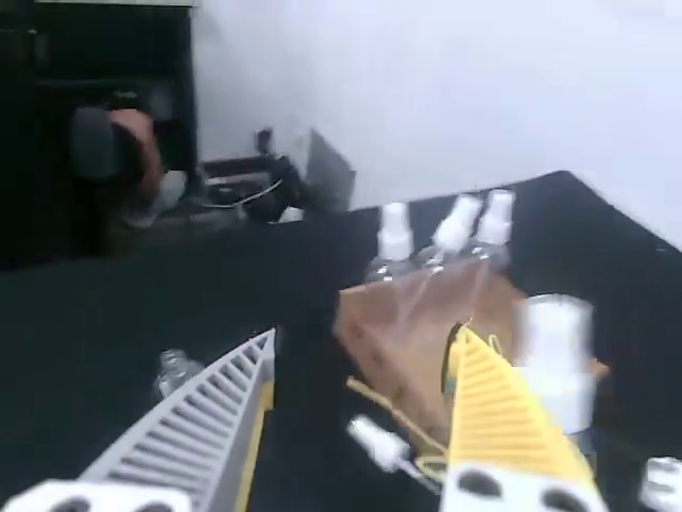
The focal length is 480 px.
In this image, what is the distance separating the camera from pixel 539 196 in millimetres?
665

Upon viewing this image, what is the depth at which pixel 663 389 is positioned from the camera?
0.433 m

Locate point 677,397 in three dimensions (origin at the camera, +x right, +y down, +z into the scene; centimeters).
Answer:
(30.9, 12.9, 42.8)

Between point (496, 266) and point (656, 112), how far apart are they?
15.58 inches

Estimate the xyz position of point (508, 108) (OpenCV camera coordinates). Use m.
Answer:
(0.323, -0.255, 0.868)

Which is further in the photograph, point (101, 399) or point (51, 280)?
point (51, 280)

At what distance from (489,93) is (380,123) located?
381 mm

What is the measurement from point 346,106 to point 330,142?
153mm

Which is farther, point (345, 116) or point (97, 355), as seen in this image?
point (345, 116)

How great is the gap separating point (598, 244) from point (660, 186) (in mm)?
162

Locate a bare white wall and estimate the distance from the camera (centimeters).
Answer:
[426, 97], 106.3 centimeters

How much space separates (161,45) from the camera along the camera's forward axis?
1616 millimetres

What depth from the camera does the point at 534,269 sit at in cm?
54.3

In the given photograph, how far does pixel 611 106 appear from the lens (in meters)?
0.704

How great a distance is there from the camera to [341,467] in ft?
1.101

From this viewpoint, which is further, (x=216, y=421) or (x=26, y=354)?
(x=26, y=354)

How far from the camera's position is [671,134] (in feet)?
2.091

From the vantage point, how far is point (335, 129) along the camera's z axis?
1.469 metres
